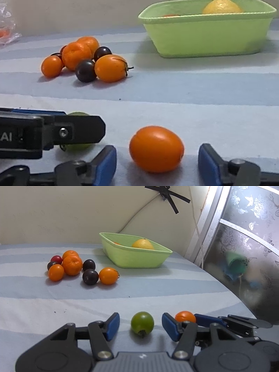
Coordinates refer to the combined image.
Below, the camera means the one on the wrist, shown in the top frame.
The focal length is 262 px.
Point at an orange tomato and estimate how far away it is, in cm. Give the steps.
Location: (157, 148)
Edge pixels: (128, 149), (184, 149)
Apparent size = 184 - 128 = 56 px
Physical size ~ 3.5 cm
Depth = focal length * physical size / apparent size = 262 * 3.5 / 56 = 16.4 cm
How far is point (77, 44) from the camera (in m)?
0.325
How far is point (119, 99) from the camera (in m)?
0.259
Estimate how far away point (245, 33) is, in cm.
28.6
